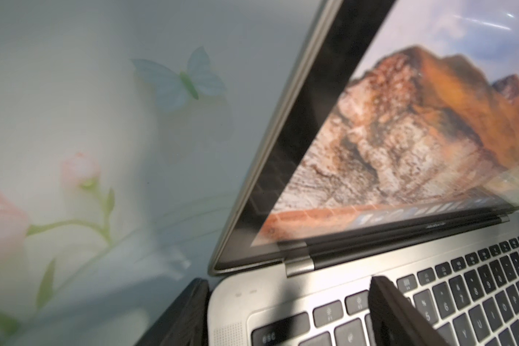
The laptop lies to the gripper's right.
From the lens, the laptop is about three inches away.
